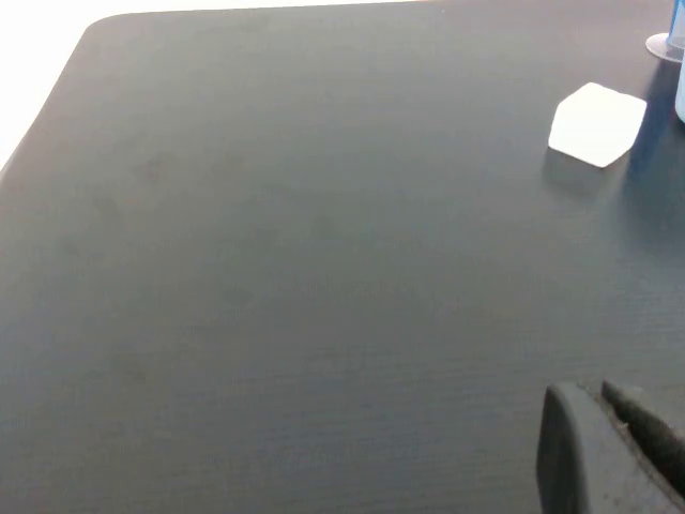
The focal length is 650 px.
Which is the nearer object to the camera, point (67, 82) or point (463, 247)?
point (463, 247)

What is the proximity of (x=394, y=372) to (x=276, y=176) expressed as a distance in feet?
0.49

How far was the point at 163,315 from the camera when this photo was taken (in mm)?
270

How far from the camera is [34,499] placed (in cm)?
20.7

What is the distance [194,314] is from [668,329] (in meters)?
0.19

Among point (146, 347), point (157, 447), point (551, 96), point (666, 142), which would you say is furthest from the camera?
point (551, 96)

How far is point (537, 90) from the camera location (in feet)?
1.42

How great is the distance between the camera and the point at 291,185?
1.132 feet

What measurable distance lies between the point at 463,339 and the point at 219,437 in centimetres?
10.1

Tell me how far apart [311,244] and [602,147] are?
0.17m

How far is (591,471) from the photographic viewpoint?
8.3cm

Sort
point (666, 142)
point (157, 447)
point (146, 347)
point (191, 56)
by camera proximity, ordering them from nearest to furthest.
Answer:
point (157, 447), point (146, 347), point (666, 142), point (191, 56)

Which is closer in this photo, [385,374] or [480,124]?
[385,374]

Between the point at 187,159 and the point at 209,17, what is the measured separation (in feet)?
0.74

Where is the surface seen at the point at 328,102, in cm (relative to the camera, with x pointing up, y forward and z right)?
(10.4, 42.1, -1.1)

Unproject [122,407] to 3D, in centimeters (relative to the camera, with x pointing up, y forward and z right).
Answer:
(-5.2, 23.4, -7.9)

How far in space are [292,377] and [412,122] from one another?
21.0 cm

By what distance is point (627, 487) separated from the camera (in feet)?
0.26

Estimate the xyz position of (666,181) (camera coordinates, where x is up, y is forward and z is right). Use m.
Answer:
(0.043, 0.346, 0.169)

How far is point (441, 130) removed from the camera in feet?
1.28

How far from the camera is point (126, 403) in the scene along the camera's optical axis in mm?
236

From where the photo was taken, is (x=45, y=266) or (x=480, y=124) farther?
(x=480, y=124)

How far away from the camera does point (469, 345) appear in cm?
25.6
